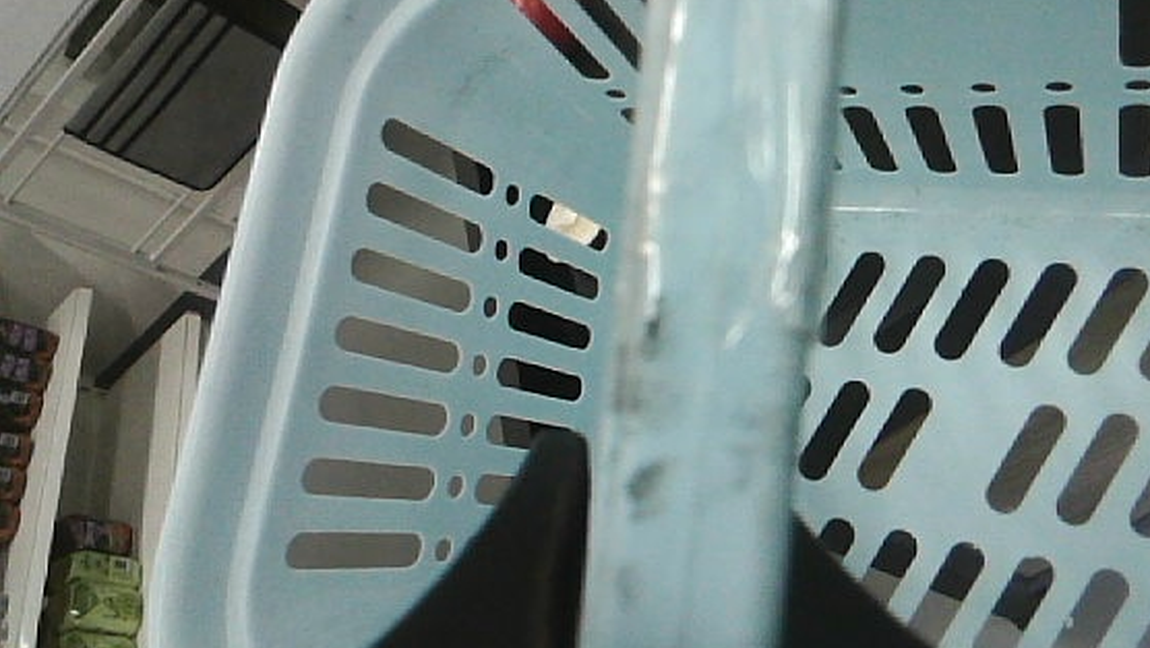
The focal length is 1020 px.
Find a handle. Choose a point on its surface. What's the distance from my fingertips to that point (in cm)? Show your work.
Where the fingertips would meet: pixel (639, 495), depth ≈ 12.0 cm
Handle: pixel (722, 203), depth ≈ 7.7 cm
Ahead = object depth − fingertip depth = 7.7 − 12.0 = -4.3 cm
Right of the fingertips ≈ 0.6 cm
Down from the fingertips ≈ -3.3 cm
Straight-line distance = √(ahead² + right² + down²) = √((-4.3)² + 0.6² + (-3.3)²) = 5.5 cm
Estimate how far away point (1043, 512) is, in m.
0.288
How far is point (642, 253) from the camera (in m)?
0.078
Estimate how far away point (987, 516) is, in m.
0.295
